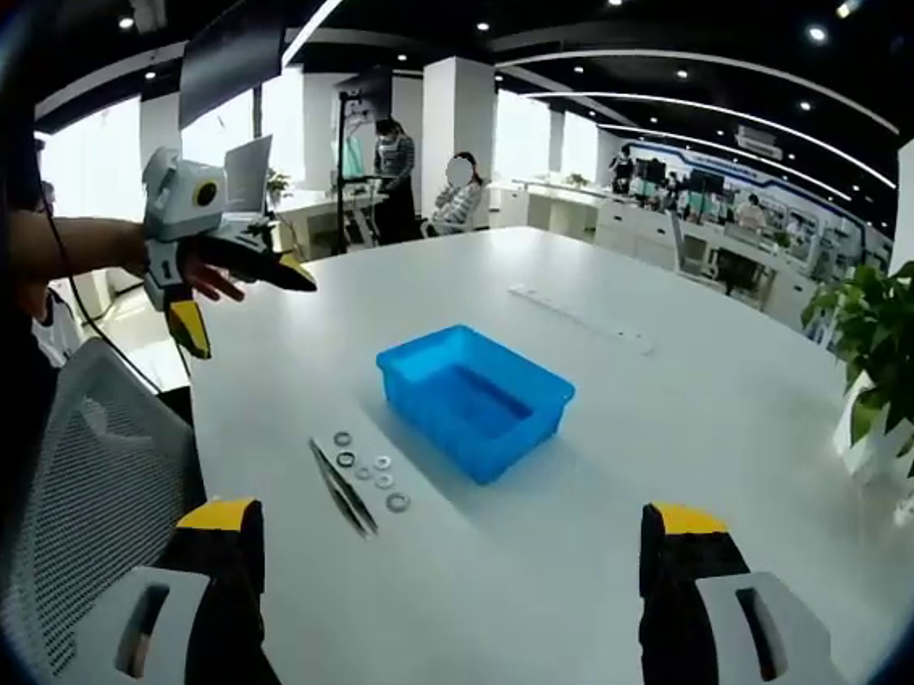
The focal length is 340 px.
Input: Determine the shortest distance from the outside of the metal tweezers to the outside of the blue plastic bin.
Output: 3 inches
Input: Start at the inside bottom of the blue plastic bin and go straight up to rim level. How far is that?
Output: 2 inches
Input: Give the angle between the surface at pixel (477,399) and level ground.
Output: 2 deg
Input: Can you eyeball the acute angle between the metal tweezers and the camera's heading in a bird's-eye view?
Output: 40 deg
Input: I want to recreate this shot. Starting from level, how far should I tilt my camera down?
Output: 30 deg
